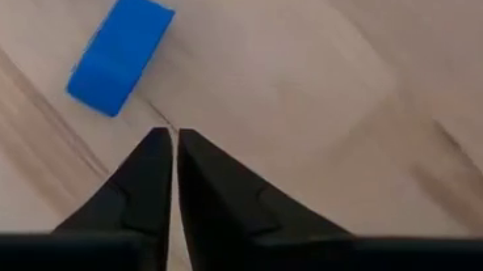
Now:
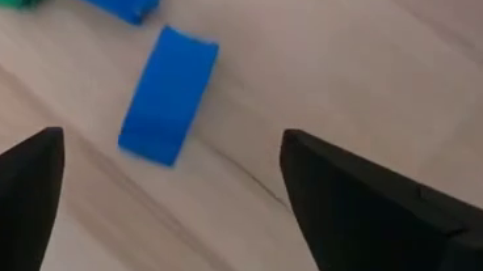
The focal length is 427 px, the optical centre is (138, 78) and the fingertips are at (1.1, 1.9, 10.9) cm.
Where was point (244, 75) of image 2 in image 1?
[193, 44]
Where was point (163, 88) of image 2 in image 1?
[117, 40]
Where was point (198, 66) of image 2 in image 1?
[152, 28]
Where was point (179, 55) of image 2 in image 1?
[136, 15]
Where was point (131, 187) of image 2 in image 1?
[61, 126]
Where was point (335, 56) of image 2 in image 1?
[273, 41]
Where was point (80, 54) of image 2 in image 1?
[40, 0]
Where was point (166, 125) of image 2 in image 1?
[113, 78]
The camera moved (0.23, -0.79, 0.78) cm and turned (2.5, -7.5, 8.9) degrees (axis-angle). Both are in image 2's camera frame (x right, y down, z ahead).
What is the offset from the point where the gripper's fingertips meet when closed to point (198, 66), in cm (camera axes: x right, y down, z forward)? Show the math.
Same point in image 1: (152, 28)
Lens distortion: small
Without the rotation = (152, 28) rotated by (-2.5, 7.5, -8.9) degrees = (202, 40)
Shift in y = 40 - 66 = -26 px
Pixels from centre = 40 - 78 = -38 px
Depth = (focal length * move down - pixels from centre * move ahead) / shift = (427 * (-0.79) - (-38) * 0.78) / (-26) = (-337.33 - (-29.64)) / (-26) = -307.69 / (-26) = 11.8 cm
Right of the camera = (x - centre x) * depth / focal length = (198 - 138) * 11.8 / 427 = 1.7 cm
Down from the camera = (y - centre y) * depth / focal length = (66 - 78) * 11.8 / 427 = -0.3 cm
From the fingertips = (right, down, depth) - fingertips = (1.7, -0.3, 11.8) - (1.1, 1.9, 10.9) = (0.6, -2.2, 0.9) cm
Would the fingertips close on that exact spot? no
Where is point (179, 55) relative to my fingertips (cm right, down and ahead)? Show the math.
Same point in image 1: (136, 15)
Lens distortion: small
Without the rotation = (136, 15) rotated by (-2.5, 7.5, -8.9) degrees = (183, 30)
Shift in y = 30 - 55 = -25 px
Pixels from centre = 30 - 78 = -48 px
Depth = (focal length * move down - pixels from centre * move ahead) / shift = (427 * (-0.79) - (-48) * 0.78) / (-25) = (-337.33 - (-37.44)) / (-25) = -299.89 / (-25) = 12.0 cm
Right of the camera = (x - centre x) * depth / focal length = (179 - 138) * 12.0 / 427 = 1.2 cm
Down from the camera = (y - centre y) * depth / focal length = (55 - 78) * 12.0 / 427 = -0.6 cm
From the fingertips = (right, down, depth) - fingertips = (1.2, -0.6, 12.0) - (1.1, 1.9, 10.9) = (0.1, -2.5, 1.1) cm
Would the fingertips close on that exact spot? no
